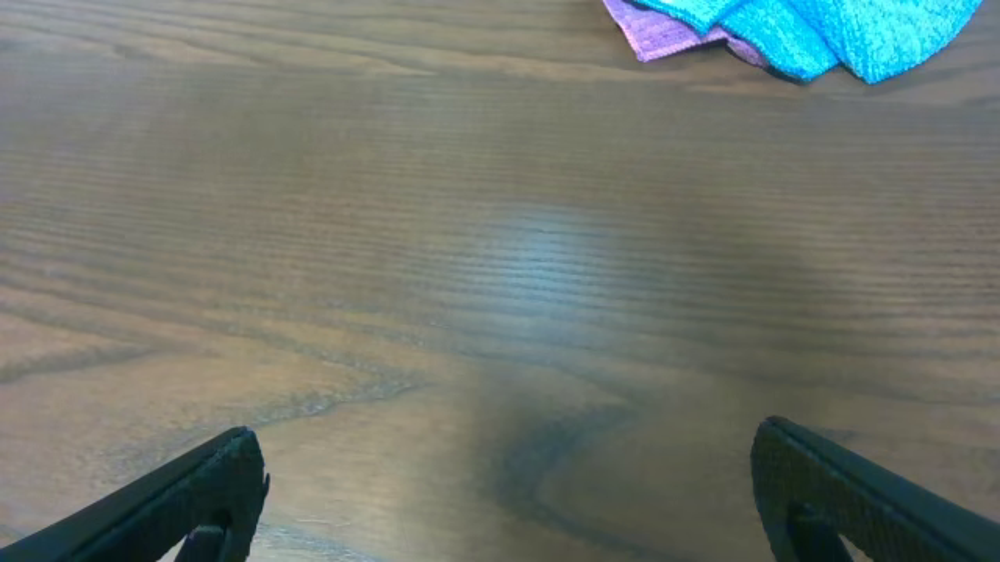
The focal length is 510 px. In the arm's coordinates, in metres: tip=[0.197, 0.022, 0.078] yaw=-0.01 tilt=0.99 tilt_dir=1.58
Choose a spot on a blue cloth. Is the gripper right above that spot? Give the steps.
Blue cloth: pixel (880, 36)
Where the gripper would land: (503, 522)
Gap right in the picture ≈ 0.193 m
Gap up in the picture ≈ 0.221 m
Picture right, in the arm's axes = (cos(yaw), sin(yaw)) = (cos(-0.01), sin(-0.01)) = (1.000, -0.010)
Picture up, in the arm's axes = (-sin(yaw), cos(yaw)) = (0.010, 1.000)
Move = gap right · picture right + gap up · picture up = 0.193 · (1.000, -0.010) + 0.221 · (0.010, 1.000) = (0.195, 0.219) m
Goal = tip + move = (0.197, 0.022) + (0.195, 0.219) = (0.392, 0.241) m
Length of the move = √(0.195² + 0.219²) = 0.293 m
Lined up (within 0.02 m)? 0.293 ≥ 0.02, so no
